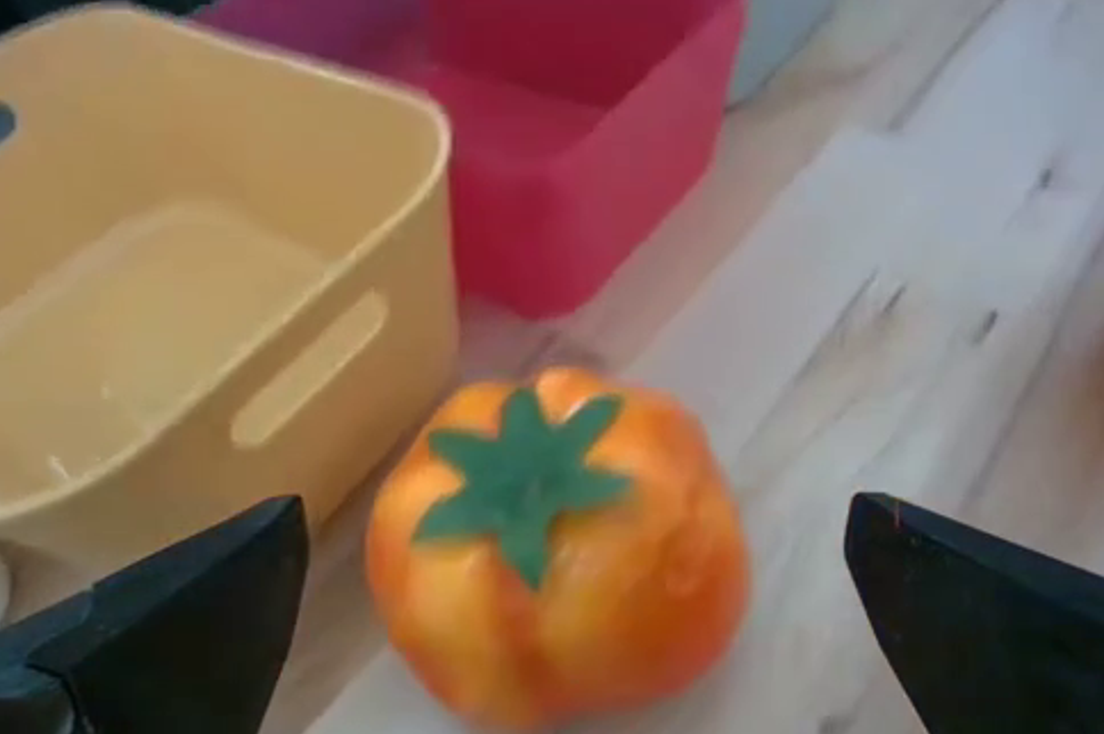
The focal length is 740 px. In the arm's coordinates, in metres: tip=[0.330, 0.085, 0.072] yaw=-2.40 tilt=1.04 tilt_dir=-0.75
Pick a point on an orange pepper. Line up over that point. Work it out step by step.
Orange pepper: at (557, 545)
Where the gripper would land: (586, 605)
Offset right in the picture ≈ -0.004 m
Offset up in the picture ≈ 0.009 m
Picture right, in the arm's axes = (cos(yaw), sin(yaw)) = (cos(-2.40), sin(-2.40)) = (-0.737, -0.675)
Picture up, in the arm's axes = (-sin(yaw), cos(yaw)) = (0.675, -0.737)
Move = offset right × picture right + offset up × picture up = -0.004 × (-0.737, -0.675) + 0.009 × (0.675, -0.737) = (0.009, -0.004) m
Target = tip + move = (0.330, 0.085) + (0.009, -0.004) = (0.339, 0.081) m
Length of the move = √(0.009² + (-0.004)²) = 0.010 m
Already lined up (within 0.02 m)? 0.010 < 0.02, so yes
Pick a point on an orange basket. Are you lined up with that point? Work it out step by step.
Orange basket: at (115, 329)
Where the gripper would land: (586, 605)
Offset right in the picture ≈ -0.170 m
Offset up in the picture ≈ 0.140 m
Picture right, in the arm's axes = (cos(yaw), sin(yaw)) = (cos(-2.40), sin(-2.40)) = (-0.737, -0.675)
Picture up, in the arm's axes = (-sin(yaw), cos(yaw)) = (0.675, -0.737)
Move = offset right × picture right + offset up × picture up = -0.170 × (-0.737, -0.675) + 0.140 × (0.675, -0.737) = (0.220, 0.012) m
Target = tip + move = (0.330, 0.085) + (0.220, 0.012) = (0.550, 0.097) m
Length of the move = √(0.220² + 0.012²) = 0.220 m
Lined up (within 0.02 m)? 0.220 ≥ 0.02, so no
